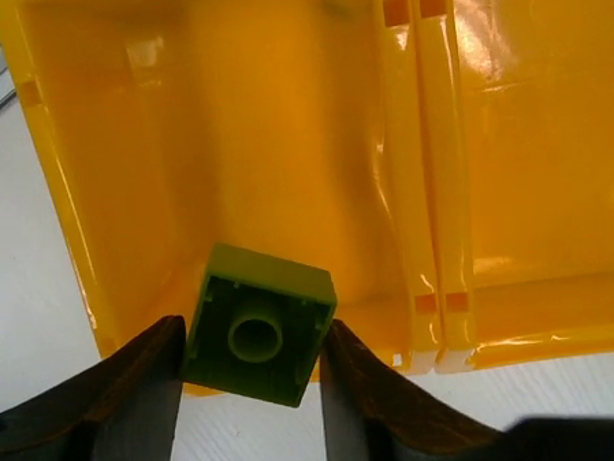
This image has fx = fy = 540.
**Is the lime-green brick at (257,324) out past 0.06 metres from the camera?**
Yep

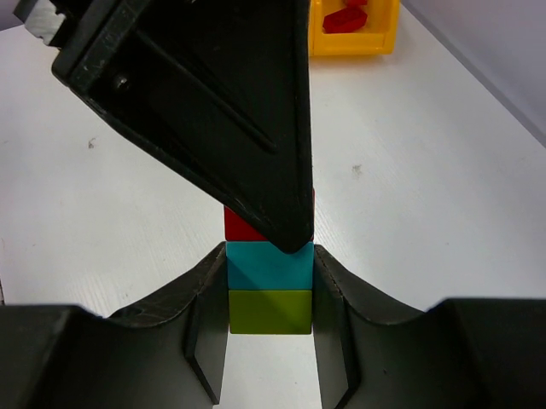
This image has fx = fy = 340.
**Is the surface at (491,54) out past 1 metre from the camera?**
Nope

